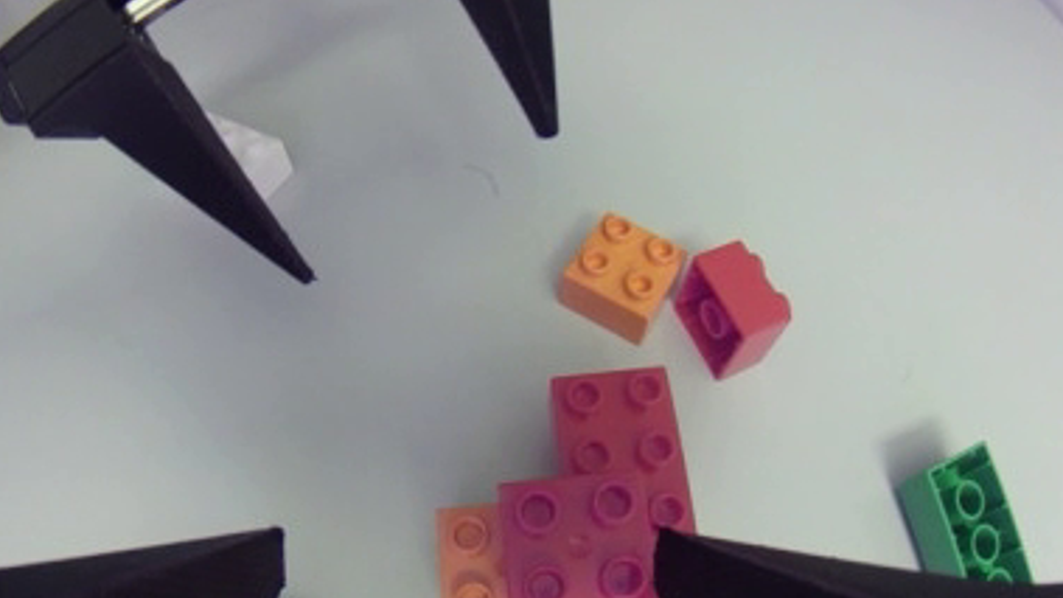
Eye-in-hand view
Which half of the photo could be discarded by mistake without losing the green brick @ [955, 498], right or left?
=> left
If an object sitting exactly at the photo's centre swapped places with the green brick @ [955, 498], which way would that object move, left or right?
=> right
